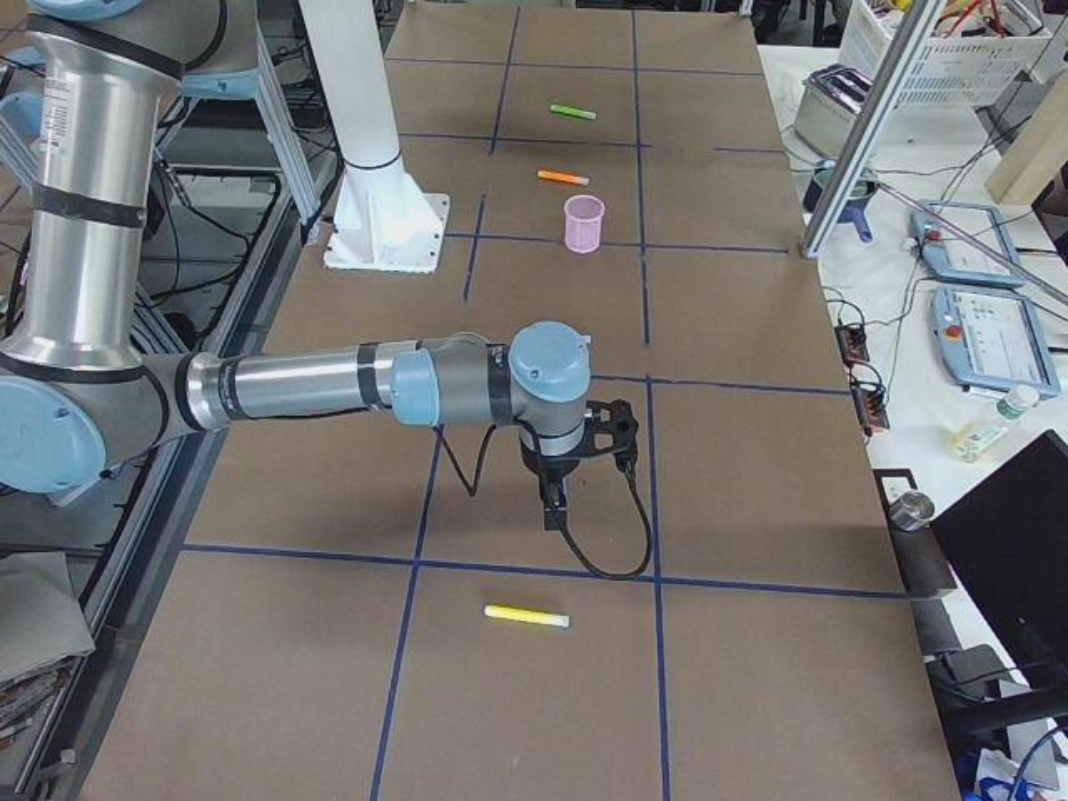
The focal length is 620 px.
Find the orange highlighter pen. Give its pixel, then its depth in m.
(544, 174), 1.613 m
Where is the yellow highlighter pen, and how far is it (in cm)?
(501, 613), 97.0 cm
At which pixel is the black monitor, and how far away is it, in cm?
(1003, 543), 86.0 cm
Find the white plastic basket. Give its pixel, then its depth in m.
(973, 52), 1.844 m
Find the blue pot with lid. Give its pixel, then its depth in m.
(865, 189), 1.638 m
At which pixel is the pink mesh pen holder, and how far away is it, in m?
(583, 226), 1.418 m
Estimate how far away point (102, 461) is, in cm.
60.5
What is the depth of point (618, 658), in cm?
93.9
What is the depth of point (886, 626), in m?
0.964
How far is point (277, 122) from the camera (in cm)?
124.2
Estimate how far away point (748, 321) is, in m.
1.339
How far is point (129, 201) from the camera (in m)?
0.573
